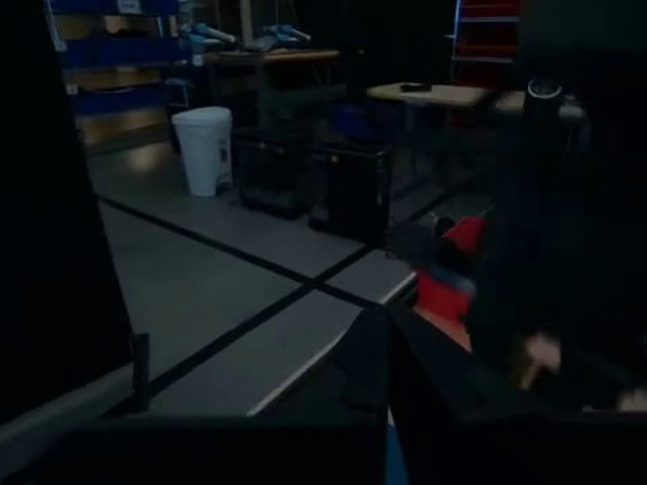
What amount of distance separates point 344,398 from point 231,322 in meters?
2.027

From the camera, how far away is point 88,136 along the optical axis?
462.2 centimetres

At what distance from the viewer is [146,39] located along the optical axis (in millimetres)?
4657

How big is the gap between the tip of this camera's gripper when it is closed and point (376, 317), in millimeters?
14

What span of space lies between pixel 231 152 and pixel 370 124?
111.6 cm

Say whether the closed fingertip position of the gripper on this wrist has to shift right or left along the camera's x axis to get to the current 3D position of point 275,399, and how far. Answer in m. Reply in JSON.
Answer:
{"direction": "left", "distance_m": 0.059}

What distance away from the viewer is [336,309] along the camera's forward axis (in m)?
2.090

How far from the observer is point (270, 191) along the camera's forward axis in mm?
3093

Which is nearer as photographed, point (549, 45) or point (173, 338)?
point (549, 45)

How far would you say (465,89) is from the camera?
3.208m

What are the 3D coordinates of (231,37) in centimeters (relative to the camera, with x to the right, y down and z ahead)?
(-78.0, -174.5, 375.6)

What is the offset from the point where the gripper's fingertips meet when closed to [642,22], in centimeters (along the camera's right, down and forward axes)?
(7.6, -8.4, 1.2)

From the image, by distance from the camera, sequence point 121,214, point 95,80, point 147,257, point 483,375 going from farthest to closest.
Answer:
point 95,80 → point 121,214 → point 147,257 → point 483,375

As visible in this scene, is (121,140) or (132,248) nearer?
(132,248)

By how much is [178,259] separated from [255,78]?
168.4cm

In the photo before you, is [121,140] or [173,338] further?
[121,140]

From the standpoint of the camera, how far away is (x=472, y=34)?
366.9cm

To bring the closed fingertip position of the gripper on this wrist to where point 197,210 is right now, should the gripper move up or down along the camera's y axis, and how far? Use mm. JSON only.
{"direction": "up", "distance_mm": 247}

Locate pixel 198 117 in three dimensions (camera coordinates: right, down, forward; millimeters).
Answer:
(-910, -913, 3260)

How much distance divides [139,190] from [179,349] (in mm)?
2181

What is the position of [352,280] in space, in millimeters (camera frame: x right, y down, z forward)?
(156, 204, 2309)

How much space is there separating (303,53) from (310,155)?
1.264 meters

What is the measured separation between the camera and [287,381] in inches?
16.51

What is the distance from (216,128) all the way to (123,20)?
2.307 metres

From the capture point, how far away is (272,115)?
3522 mm

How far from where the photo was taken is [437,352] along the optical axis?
7.6cm

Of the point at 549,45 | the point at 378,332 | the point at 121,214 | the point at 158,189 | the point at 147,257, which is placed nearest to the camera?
the point at 378,332
